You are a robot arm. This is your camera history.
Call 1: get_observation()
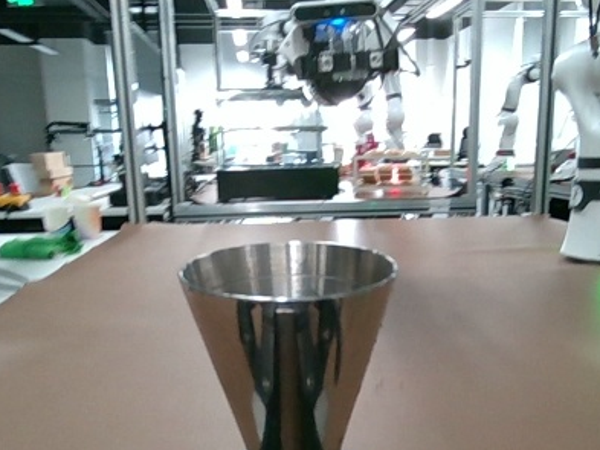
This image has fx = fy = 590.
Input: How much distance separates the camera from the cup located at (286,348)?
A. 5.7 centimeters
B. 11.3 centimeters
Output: B
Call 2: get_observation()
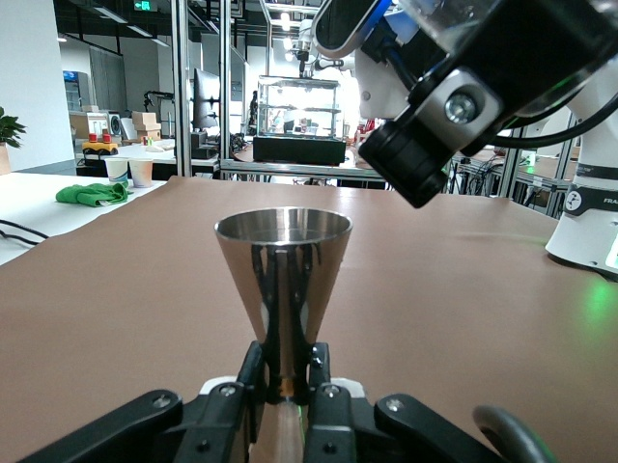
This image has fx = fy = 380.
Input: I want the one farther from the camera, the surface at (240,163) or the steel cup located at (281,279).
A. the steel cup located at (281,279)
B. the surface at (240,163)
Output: B
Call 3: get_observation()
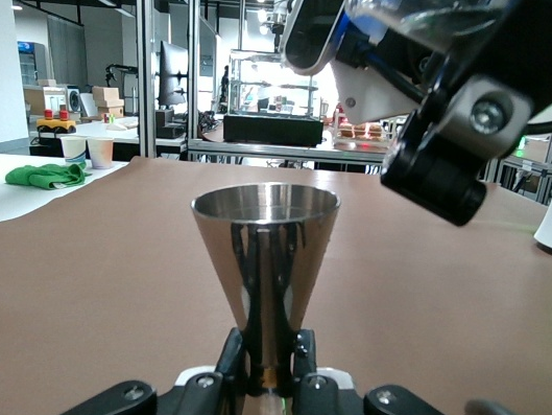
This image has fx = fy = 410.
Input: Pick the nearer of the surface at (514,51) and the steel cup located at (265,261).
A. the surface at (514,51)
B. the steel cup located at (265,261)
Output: B
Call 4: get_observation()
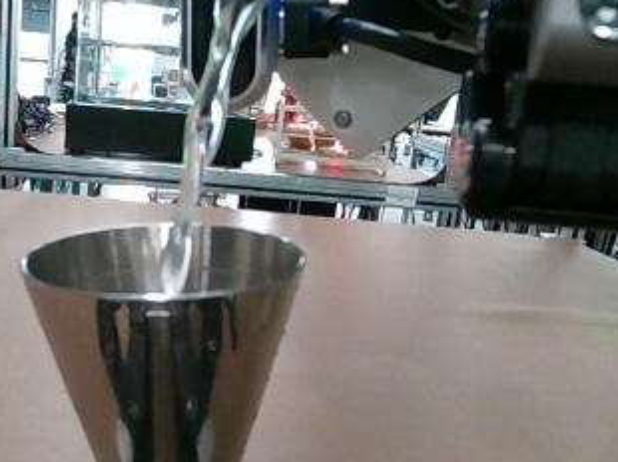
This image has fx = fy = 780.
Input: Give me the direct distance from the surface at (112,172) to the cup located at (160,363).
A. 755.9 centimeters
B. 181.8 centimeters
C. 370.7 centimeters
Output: B
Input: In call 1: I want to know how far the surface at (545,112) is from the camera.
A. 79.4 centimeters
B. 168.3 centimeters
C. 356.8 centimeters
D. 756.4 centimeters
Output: B
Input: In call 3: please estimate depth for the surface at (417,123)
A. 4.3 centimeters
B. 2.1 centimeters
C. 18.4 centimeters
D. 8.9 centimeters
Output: C
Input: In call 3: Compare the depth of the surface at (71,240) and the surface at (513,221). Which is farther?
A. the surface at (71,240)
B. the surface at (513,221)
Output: B
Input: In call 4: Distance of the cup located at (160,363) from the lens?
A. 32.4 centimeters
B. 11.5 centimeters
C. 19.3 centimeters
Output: B
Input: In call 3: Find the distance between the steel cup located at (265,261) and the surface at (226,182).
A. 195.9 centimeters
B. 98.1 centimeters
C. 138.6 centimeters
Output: B
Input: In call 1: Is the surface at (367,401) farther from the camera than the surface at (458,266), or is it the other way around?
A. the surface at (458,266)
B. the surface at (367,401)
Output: A
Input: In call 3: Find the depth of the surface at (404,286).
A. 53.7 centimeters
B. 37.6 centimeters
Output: A
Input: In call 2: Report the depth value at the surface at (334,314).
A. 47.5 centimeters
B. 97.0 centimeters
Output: A
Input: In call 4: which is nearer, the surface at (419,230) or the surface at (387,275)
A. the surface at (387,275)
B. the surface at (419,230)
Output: A
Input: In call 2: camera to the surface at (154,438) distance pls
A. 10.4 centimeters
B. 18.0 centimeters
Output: A
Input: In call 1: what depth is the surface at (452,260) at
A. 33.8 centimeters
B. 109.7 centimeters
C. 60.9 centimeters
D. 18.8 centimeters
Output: B
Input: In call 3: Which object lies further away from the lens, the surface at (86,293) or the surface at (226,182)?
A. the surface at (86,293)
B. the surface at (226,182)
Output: B
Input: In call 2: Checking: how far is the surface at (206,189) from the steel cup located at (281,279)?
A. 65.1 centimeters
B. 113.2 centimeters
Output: B
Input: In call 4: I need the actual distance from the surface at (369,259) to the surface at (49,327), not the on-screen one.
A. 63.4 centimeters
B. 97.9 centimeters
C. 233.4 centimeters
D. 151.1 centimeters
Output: B
